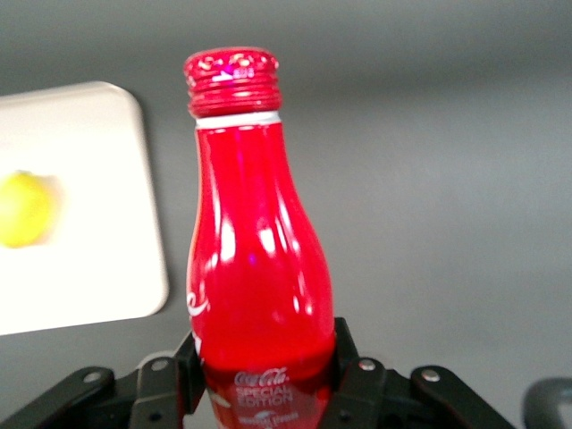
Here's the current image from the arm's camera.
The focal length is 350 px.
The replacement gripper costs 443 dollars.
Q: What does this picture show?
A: A black gripper is at a red Coca-Cola bottle on a grey surface, with a yellow object on a white board or tray to the left.
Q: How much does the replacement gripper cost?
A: 443 dollars
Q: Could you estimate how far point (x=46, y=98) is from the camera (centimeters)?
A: about 39.5 centimeters
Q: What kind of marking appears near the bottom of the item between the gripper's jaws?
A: White brand lettering
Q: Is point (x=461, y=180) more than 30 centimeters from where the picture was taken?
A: yes
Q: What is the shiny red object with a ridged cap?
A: A Coca-Cola bottle
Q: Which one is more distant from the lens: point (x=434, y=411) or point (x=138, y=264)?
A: point (x=138, y=264)
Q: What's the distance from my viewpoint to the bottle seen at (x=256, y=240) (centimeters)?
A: about 10.0 centimeters
